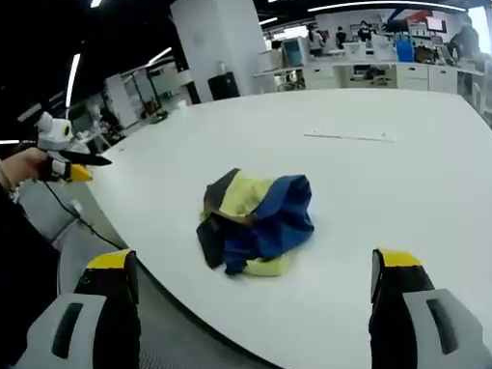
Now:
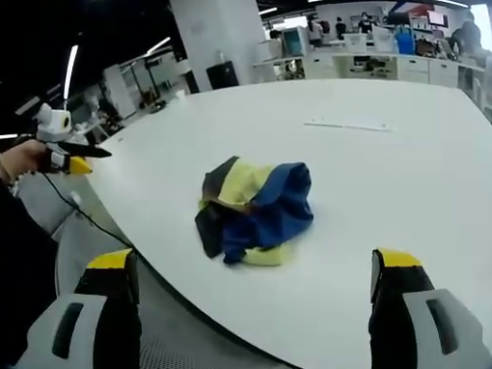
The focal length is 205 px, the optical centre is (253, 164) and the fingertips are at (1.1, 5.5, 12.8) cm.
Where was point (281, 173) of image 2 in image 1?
[281, 185]
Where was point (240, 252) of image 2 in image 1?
[241, 263]
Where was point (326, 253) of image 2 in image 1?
[326, 263]
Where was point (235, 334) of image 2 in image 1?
[235, 342]
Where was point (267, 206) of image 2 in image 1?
[267, 218]
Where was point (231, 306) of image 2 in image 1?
[231, 316]
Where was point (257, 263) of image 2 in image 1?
[257, 273]
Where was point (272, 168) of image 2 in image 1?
[273, 181]
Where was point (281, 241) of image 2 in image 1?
[281, 252]
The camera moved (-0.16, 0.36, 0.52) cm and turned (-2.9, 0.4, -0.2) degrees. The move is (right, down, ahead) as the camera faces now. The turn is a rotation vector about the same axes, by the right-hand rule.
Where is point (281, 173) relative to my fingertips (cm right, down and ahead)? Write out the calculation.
Match in image 1: (281, 185)
Lens distortion: small
Corrected for the turn = (281, 185) rotated by (2.9, -0.4, 0.2) degrees = (279, 175)
Shift in x = 279 - 281 = -2 px, too small to triangulate
Estimated depth: about 32.0 cm
Right of the camera = (x - centre x) * depth / focal length = (281 - 253) * 32.0 / 205 = 4.4 cm
Down from the camera = (y - centre y) * depth / focal length = (173 - 164) * 32.0 / 205 = 1.4 cm
From the fingertips = (right, down, depth) - fingertips = (4.4, 1.4, 32.0) - (1.1, 5.5, 12.8) = (3.3, -4.1, 19.2) cm
Between the fingers? no
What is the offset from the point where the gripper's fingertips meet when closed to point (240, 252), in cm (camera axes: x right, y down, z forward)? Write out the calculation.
Match in image 1: (241, 263)
Lens distortion: small
Corrected for the turn = (241, 263) rotated by (2.9, -0.4, 0.2) degrees = (240, 250)
Shift in y = 250 - 252 = -2 px, too small to triangulate
Estimated depth: about 28.8 cm
Right of the camera: about -1.9 cm
Down from the camera: about 13.3 cm
From the fingertips = (right, down, depth) - fingertips = (-1.9, 13.3, 28.8) - (1.1, 5.5, 12.8) = (-3.0, 7.8, 16.0) cm
Between the fingers? no
